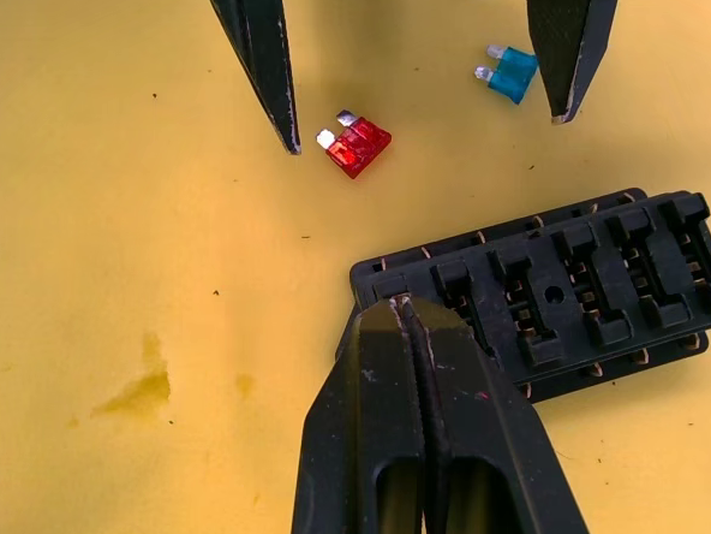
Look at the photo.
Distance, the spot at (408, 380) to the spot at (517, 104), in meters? 0.126 meters
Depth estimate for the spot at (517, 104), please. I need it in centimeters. 15.8 centimeters
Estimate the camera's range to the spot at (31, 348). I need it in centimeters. 12.8 centimeters
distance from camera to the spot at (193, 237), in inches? 5.5 inches
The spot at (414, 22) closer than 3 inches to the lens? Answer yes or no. no
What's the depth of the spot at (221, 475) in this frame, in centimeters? 12.5 centimeters
